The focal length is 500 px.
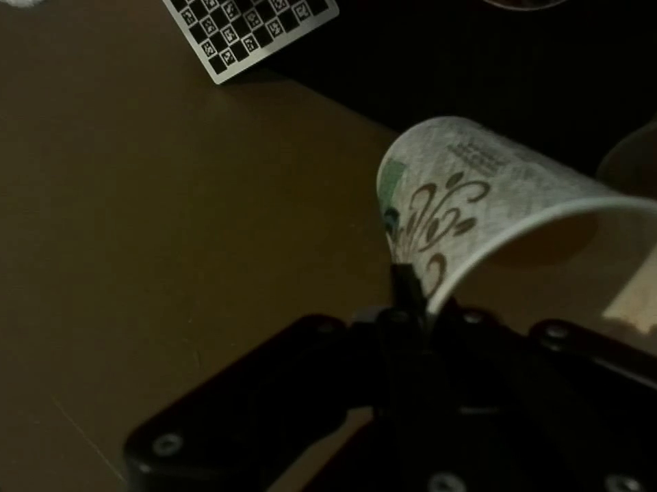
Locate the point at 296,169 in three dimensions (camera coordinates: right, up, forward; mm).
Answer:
(-36, 85, 556)

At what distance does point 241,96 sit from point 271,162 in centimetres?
12.8

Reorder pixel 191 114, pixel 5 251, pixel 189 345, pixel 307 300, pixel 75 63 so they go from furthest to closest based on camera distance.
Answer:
pixel 75 63, pixel 191 114, pixel 5 251, pixel 307 300, pixel 189 345

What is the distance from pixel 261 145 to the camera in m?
0.581

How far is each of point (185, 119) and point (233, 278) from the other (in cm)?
24.9

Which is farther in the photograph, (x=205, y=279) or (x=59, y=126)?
(x=59, y=126)

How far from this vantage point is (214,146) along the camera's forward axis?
580mm

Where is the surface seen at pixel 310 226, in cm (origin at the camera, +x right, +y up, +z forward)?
(-1.9, 2.0, 50.6)

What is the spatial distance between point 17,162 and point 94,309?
243 millimetres

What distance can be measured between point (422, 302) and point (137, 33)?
73.7 centimetres

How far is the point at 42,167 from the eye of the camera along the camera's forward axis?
561mm

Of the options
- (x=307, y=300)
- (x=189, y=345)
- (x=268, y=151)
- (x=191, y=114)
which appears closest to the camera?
(x=189, y=345)

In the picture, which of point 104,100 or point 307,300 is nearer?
point 307,300

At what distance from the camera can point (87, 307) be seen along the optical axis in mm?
449

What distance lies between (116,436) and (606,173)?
0.370 metres

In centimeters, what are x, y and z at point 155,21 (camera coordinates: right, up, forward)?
(-26.0, 33.8, 74.9)

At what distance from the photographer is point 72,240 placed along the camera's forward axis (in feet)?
1.630

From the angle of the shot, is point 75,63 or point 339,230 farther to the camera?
point 75,63

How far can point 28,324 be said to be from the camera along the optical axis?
17.26 inches

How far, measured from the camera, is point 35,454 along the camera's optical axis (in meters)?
0.371

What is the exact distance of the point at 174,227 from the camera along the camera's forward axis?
0.506 meters

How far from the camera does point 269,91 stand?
63.7 centimetres
